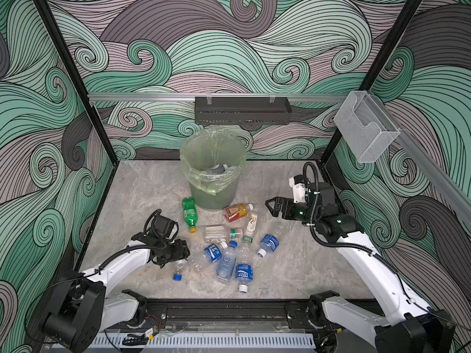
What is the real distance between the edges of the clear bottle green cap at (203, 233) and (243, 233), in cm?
17.6
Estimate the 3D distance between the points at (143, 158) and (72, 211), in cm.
48.5
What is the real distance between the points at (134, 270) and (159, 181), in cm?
45.1
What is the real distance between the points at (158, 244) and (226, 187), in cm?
35.0
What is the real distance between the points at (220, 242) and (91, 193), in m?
0.65
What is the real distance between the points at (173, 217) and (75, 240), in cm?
41.6
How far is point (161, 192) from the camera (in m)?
1.10
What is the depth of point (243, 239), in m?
0.90
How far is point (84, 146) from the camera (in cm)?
98.5
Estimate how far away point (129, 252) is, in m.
0.55
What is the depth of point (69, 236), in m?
0.89
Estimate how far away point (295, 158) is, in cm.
127.4
